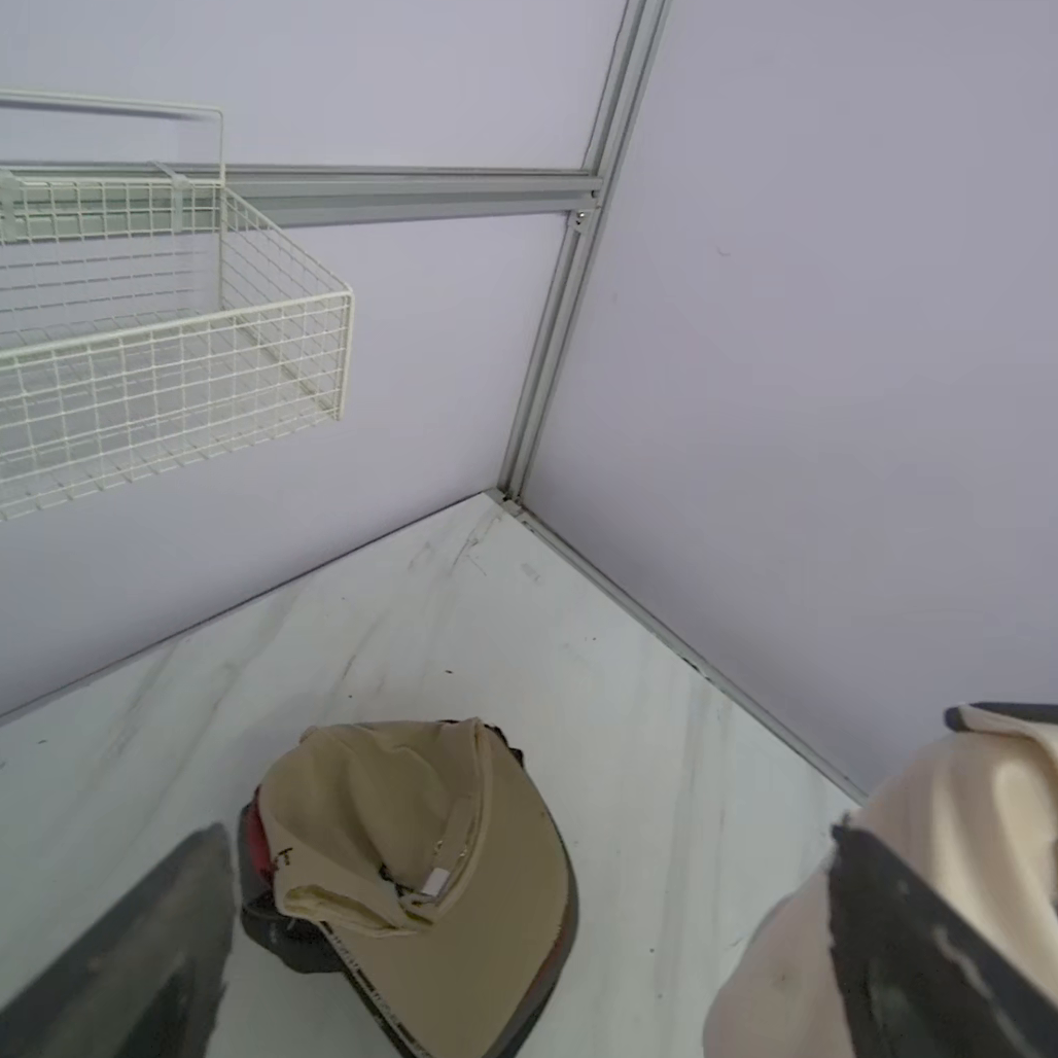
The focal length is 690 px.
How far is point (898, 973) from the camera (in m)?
0.082
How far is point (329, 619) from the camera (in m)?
0.708
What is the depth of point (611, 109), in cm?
72.8
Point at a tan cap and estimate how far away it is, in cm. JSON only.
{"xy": [414, 840], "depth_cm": 50.7}
